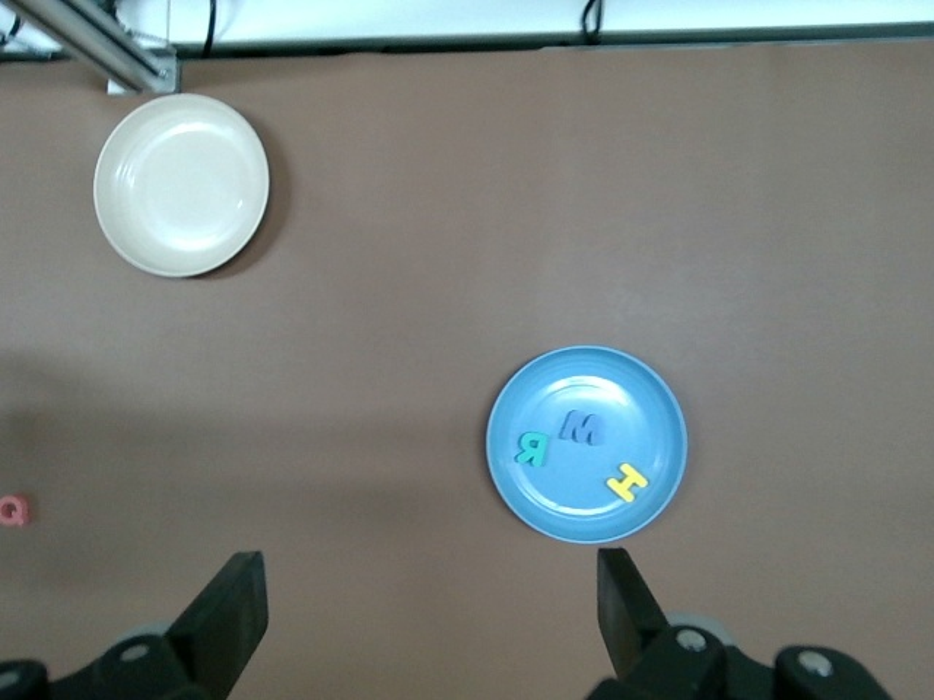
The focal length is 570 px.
> What is the separation between the fingertips and the blue plate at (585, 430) in cm? Roughly is fine. Reply in plain English.
approx 43 cm
